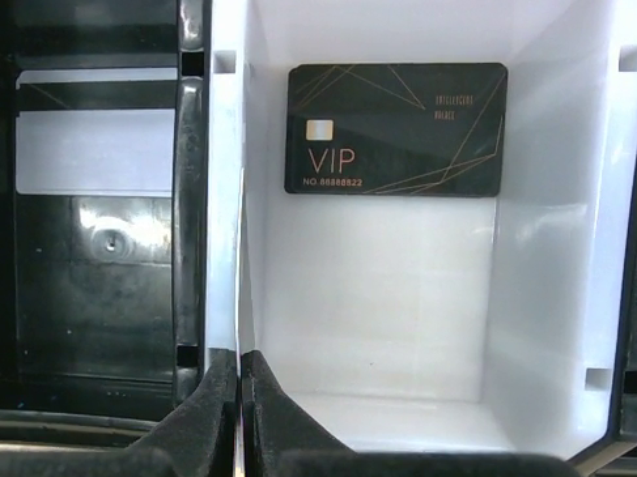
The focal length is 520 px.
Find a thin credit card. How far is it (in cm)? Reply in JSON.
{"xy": [385, 127], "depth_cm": 21.9}
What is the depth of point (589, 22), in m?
0.150
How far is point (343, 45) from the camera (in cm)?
20.2
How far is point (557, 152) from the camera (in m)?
0.168
